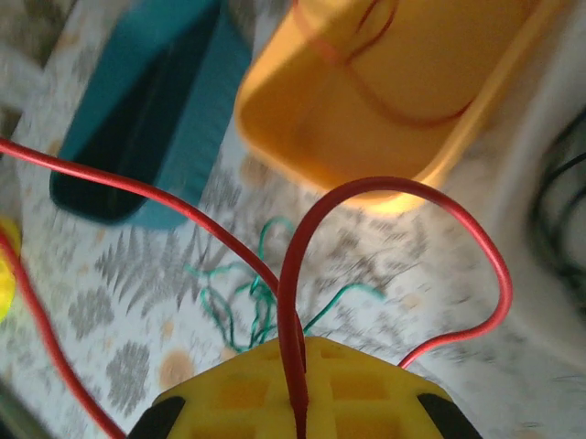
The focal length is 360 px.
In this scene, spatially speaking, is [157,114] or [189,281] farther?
[157,114]

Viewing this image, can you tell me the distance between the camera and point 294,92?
29.8 cm

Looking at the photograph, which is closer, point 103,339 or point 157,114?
point 103,339

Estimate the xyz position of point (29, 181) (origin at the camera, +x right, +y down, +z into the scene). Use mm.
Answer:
(-381, -54, 506)

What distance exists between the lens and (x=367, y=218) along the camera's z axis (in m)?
0.26

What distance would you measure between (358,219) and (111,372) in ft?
0.90

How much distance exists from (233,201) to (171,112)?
14.8 centimetres

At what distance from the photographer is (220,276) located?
30.8 centimetres

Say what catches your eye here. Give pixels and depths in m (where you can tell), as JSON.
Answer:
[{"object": "black cable", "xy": [554, 178]}, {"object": "teal bin", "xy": [146, 128], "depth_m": 0.407}, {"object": "orange bin", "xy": [394, 82], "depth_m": 0.279}, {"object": "green cable", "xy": [257, 297]}, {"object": "white container", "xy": [540, 274], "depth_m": 0.202}, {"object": "red cable", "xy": [439, 197]}]

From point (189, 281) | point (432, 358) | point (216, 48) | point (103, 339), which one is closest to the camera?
point (432, 358)

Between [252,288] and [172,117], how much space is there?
0.22m

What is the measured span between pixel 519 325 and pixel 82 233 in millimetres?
435

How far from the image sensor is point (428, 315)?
0.741 feet

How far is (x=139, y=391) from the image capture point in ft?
1.03

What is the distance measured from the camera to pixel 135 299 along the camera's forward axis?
1.136 ft

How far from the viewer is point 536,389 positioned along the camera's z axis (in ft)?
0.63

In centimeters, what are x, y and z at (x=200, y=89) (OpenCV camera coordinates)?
(-7.9, -10.7, 29.3)

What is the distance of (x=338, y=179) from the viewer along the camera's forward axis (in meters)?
0.28
